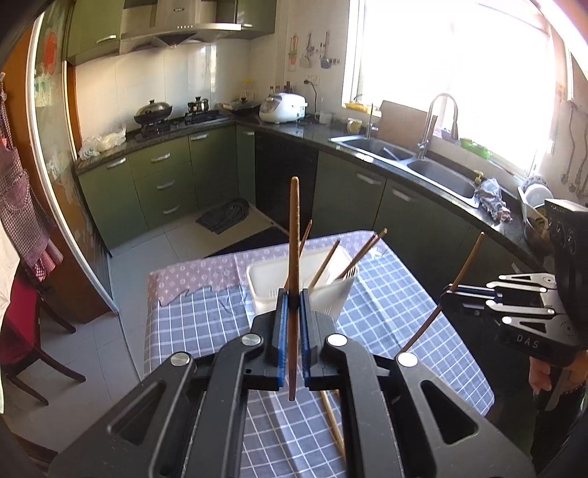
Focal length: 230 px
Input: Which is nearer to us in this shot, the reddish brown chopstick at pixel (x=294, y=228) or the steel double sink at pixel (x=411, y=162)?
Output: reddish brown chopstick
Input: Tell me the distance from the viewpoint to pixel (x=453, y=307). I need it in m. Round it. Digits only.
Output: 0.15
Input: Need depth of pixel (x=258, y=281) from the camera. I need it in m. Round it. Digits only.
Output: 0.31
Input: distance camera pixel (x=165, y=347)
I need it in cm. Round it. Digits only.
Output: 34
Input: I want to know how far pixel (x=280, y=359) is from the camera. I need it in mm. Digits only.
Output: 74
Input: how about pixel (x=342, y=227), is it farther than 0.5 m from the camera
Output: Yes
